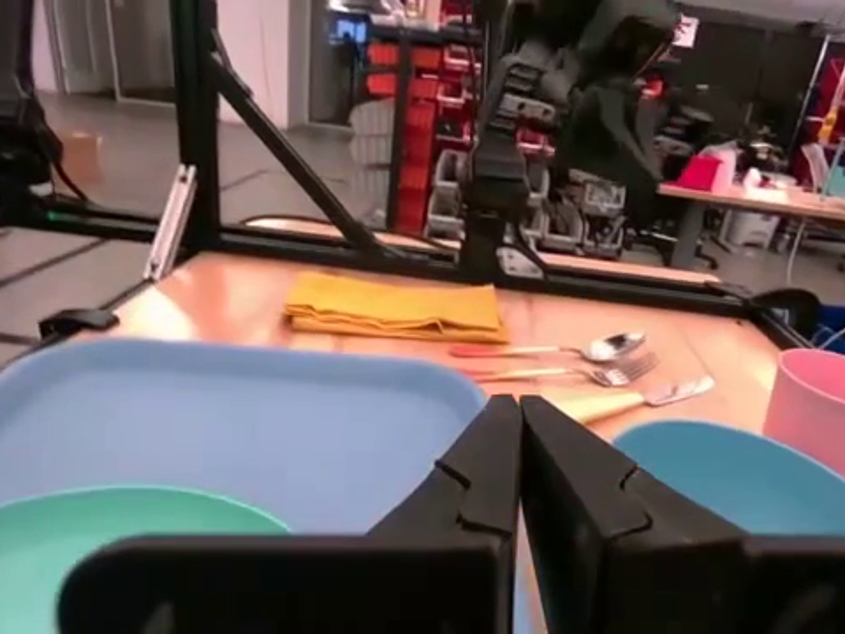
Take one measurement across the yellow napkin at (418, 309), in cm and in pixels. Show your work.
Physical span ~ 21.7 cm
Edge pixels: (288, 300), (498, 316)
Span in pixels = sqrt((498 - 288)**2 + (316 - 300)**2) = 211 px
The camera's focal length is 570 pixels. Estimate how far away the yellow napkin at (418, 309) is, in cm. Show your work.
Depth = focal length * physical span / span in pixels = 570 * 21.7 / 211 = 58.6 cm
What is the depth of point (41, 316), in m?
2.070
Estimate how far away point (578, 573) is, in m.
0.066
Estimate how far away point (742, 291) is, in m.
0.761
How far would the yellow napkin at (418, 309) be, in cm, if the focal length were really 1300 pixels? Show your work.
Depth = focal length * physical span / span in pixels = 1300 * 21.7 / 211 = 133.7 cm
